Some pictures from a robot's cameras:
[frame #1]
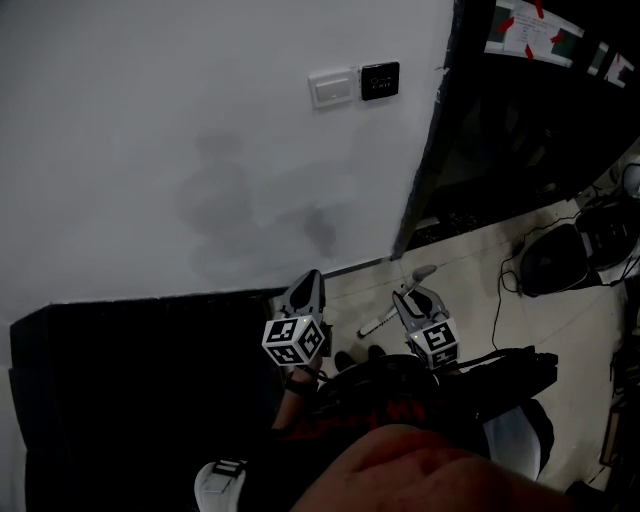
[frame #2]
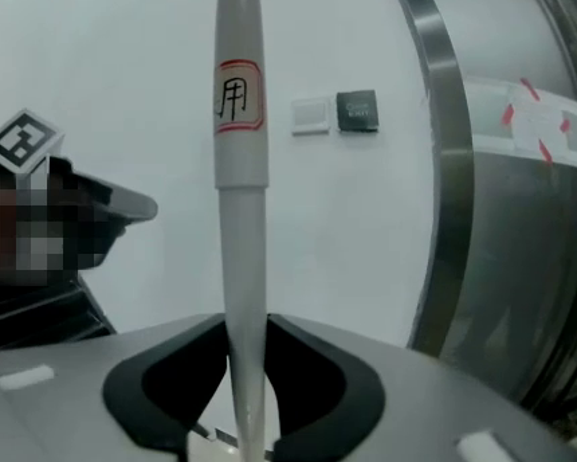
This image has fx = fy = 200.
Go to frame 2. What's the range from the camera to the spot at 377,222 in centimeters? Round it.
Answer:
44 cm
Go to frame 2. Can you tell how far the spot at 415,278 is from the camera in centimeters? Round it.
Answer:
43 cm
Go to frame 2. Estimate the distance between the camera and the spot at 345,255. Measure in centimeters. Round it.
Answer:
46 cm
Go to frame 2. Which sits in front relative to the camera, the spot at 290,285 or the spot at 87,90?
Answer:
the spot at 290,285
